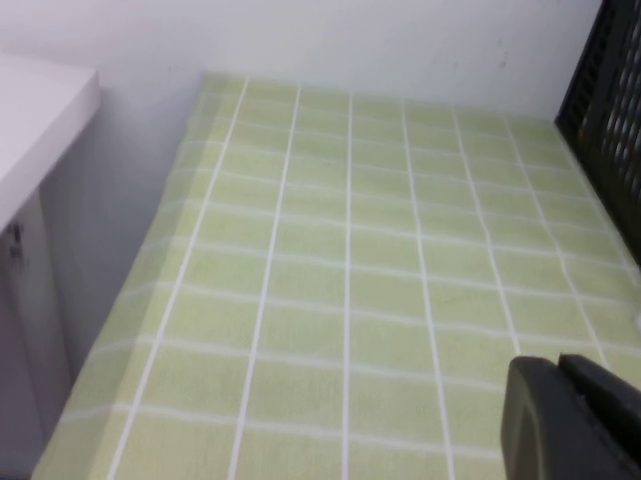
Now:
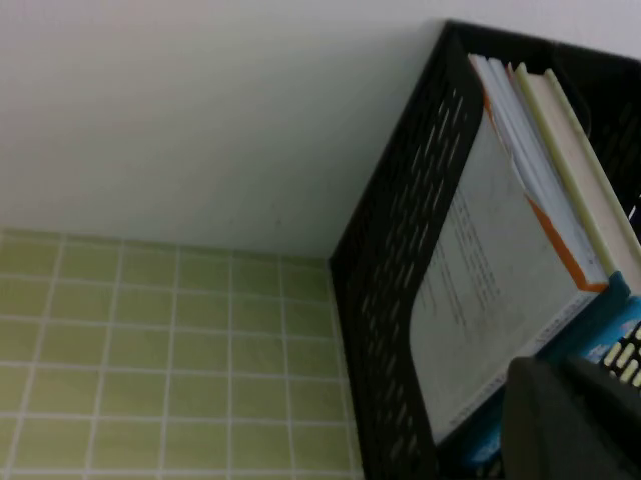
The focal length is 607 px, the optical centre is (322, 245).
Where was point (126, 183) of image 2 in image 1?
[361, 14]
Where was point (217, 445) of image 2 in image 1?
[471, 225]
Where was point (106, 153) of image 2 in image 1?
out of view
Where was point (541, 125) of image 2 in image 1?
out of view
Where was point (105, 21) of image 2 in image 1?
out of view
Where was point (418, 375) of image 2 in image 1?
out of view
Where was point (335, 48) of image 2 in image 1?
out of view
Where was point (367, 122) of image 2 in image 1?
out of view
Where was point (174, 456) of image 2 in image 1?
[429, 226]
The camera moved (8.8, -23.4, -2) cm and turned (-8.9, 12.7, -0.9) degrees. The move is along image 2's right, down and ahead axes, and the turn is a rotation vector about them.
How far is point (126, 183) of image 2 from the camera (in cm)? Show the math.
Match in image 1: (361, 14)
Lens distortion: small
With the camera's turn undone = (361, 14) rotated by (8.9, -12.7, 0.9) degrees = (228, -105)
Disparity in y = -105 - 183 = -288 px
Pixels from centre = -105 - 245 = -350 px
Depth = (focal length × move down - pixels from centre × move ahead) / disparity = (607 × (-23.4) - (-350) × (-2)) / (-288) = (-14203.8 - 700) / (-288) = -14903.8 / (-288) = 51.7 cm
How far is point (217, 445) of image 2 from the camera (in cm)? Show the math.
Match in image 1: (471, 225)
Lens distortion: small
With the camera's turn undone = (471, 225) rotated by (8.9, -12.7, 0.9) degrees = (336, 132)
Disparity in y = 132 - 445 = -313 px
Pixels from centre = 132 - 245 = -113 px
Depth = (focal length × move down - pixels from centre × move ahead) / disparity = (607 × (-23.4) - (-113) × (-2)) / (-313) = (-14203.8 - 226) / (-313) = -14429.8 / (-313) = 46.1 cm
